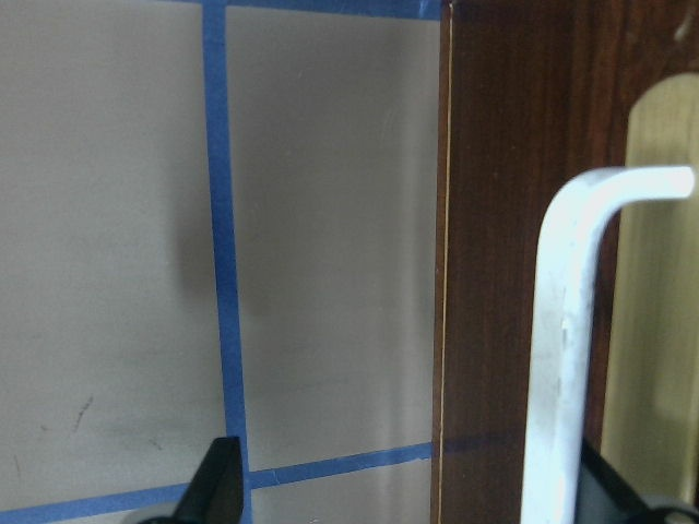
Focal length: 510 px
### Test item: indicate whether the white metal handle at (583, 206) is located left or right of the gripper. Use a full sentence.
The side of the gripper that the white metal handle at (583, 206) is on is the right.

